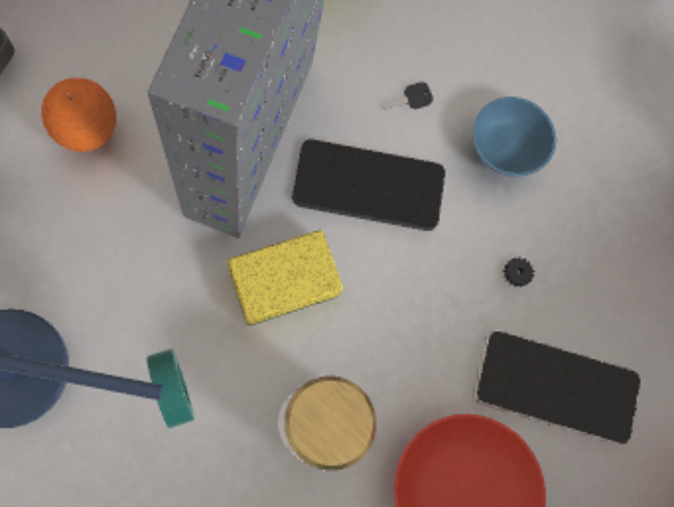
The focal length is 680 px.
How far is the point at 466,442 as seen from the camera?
64.7cm

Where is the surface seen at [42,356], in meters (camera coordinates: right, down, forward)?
(-0.274, 0.095, 0.606)

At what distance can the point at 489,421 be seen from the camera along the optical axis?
0.630 metres

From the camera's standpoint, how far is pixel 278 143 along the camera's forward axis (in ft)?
2.300

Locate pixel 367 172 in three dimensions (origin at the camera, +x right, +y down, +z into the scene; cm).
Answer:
(3.0, -8.1, 70.0)

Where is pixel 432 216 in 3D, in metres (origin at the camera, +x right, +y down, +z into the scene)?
(0.095, -0.037, 0.698)

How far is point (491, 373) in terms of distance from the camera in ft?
2.183

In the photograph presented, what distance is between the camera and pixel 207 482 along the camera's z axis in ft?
2.007

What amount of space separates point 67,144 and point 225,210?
6.88 inches

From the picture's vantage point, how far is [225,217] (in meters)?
0.621

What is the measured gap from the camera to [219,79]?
1.412ft

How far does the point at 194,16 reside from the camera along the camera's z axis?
0.439m

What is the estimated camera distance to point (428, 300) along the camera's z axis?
26.92 inches
